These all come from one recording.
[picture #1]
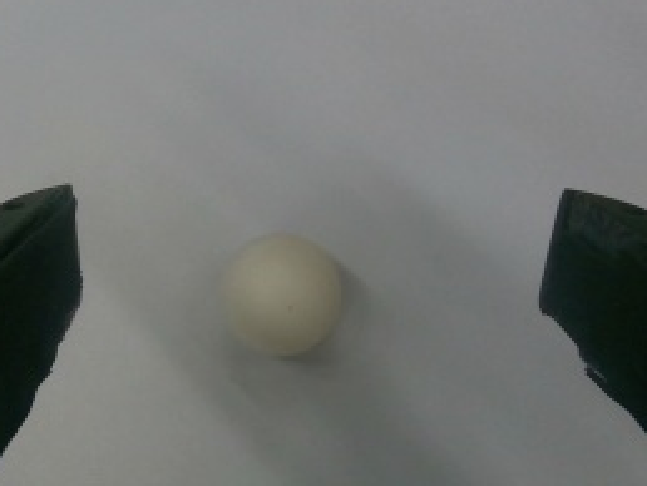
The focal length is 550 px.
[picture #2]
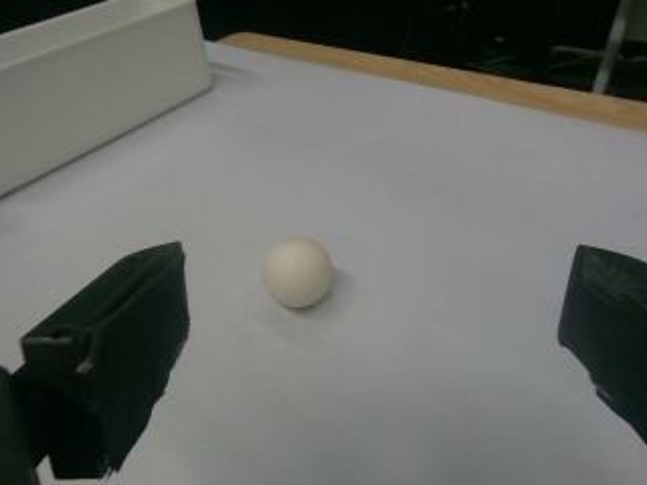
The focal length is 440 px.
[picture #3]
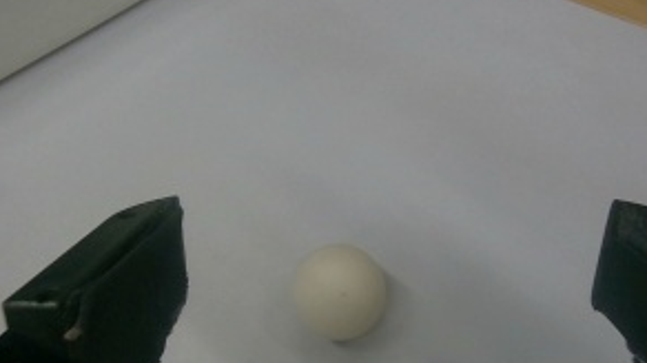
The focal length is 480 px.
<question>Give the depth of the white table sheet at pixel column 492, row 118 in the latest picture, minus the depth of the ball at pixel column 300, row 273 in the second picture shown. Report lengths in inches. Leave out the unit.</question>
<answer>2.2</answer>
